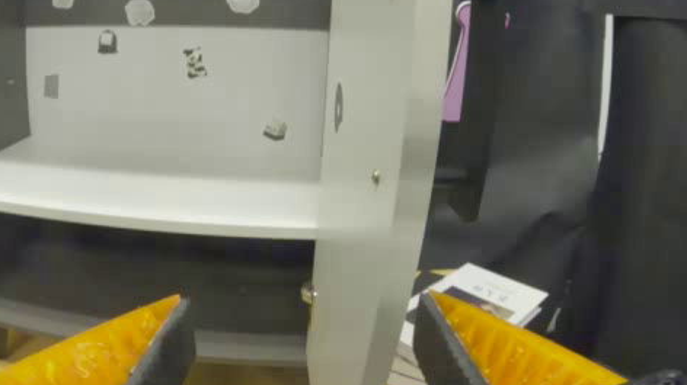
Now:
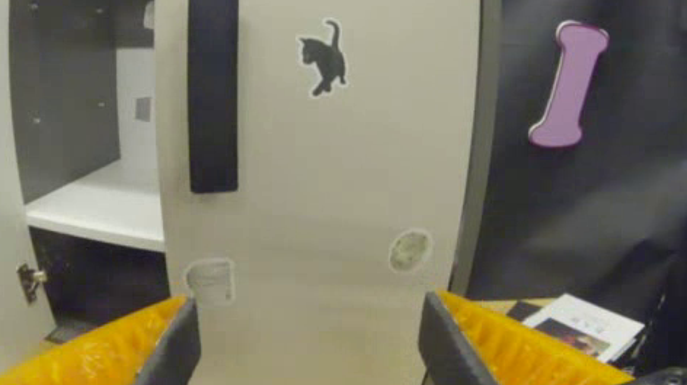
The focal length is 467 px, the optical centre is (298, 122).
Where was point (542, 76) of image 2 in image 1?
hidden
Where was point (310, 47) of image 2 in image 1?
moved
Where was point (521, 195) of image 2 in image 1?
hidden
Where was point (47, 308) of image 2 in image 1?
out of view
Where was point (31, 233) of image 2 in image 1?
out of view
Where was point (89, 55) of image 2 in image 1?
out of view
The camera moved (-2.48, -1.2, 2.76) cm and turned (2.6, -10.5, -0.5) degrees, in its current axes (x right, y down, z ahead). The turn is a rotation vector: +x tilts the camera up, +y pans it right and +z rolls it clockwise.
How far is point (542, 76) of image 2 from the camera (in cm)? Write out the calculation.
In image 1: hidden, so can't triangulate
Depth by eye ≈ 86.2 cm
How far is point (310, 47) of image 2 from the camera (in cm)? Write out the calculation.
In image 1: it moved, so can't triangulate
Depth by eye ≈ 29.9 cm
